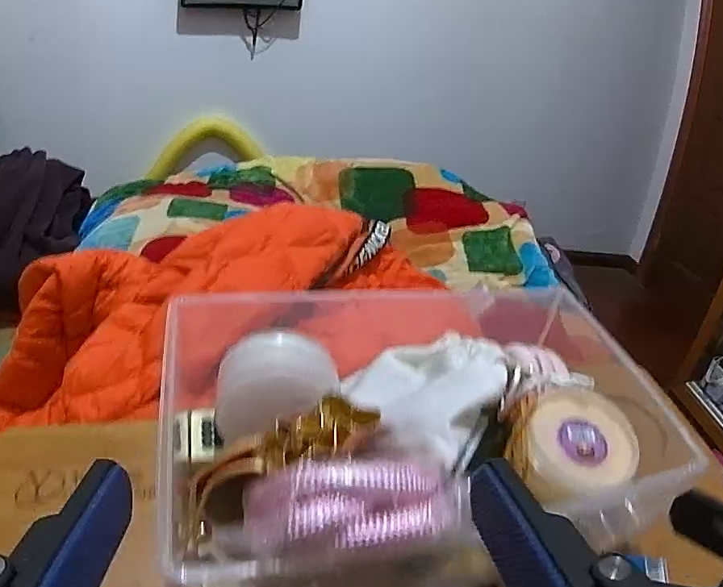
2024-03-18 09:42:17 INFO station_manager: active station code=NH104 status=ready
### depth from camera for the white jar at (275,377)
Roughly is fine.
0.2 metres.

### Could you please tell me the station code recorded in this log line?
The code is NH104.

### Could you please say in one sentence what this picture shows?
A gripper is positioned at a clear plastic box of assorted small items, with a bed in the background.

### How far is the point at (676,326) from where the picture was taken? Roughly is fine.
2.0 metres.

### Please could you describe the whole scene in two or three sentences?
In the foreground, the dark jaws of a gripper are in front of a clear plastic container holding small items, including a shiny pink item, a white cloth-like item and round containers. Behind it, a puffy orange garment lies in front of a bed with a colourful patterned cover. A pale wall stands at the back, with brown woodwork on the right.

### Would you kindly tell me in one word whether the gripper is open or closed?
Open

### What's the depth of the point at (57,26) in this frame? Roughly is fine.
1.3 metres.

